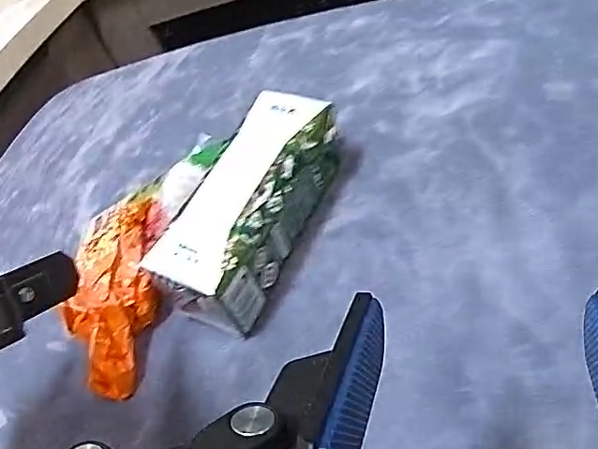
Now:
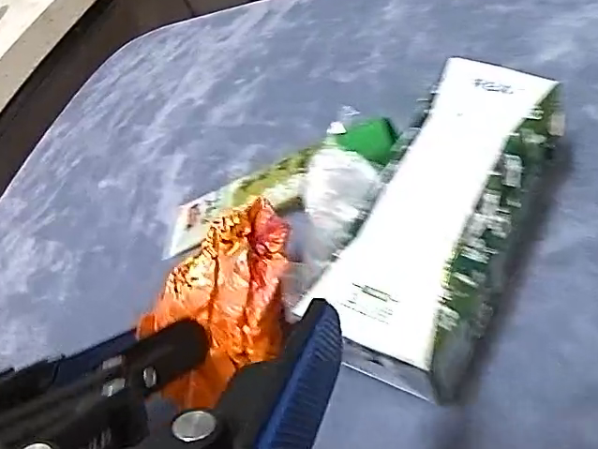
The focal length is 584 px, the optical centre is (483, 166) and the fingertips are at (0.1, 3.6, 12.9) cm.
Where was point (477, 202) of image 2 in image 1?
[258, 188]
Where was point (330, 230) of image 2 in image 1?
[170, 218]
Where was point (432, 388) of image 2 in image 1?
[232, 323]
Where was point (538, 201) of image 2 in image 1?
[325, 194]
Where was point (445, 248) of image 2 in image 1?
[232, 218]
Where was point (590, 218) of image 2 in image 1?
[361, 204]
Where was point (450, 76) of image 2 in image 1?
[257, 104]
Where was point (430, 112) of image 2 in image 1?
[239, 131]
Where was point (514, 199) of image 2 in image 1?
[288, 186]
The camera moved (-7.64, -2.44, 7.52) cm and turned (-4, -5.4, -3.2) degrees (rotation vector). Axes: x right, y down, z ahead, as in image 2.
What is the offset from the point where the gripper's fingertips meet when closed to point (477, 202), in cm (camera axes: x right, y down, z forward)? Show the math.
Match in image 1: (258, 188)
Lens distortion: too large to triangulate
Depth ≈ 18.4 cm
Right of the camera = (x − centre x) × depth ÷ focal length = (477 − 483) × 18.4 ÷ 584 = -0.2 cm
Down from the camera = (y − centre y) × depth ÷ focal length = (202 − 166) × 18.4 ÷ 584 = 1.1 cm
Offset = (right, down, depth) − fingertips = (-0.2, 1.1, 18.4) − (0.1, 3.6, 12.9) = (-0.3, -2.5, 5.5) cm
Would closing now pinch that exact spot? no
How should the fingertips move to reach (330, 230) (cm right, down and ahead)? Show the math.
Match in image 1: (170, 218)
Lens distortion: too large to triangulate
Depth ≈ 21.2 cm
Right of the camera ≈ -5.7 cm
Down from the camera ≈ 2.4 cm
Offset = (right, down, depth) − fingertips = (-5.7, 2.4, 21.2) − (0.1, 3.6, 12.9) = (-5.8, -1.2, 8.3) cm
Would closing now pinch that exact spot? no
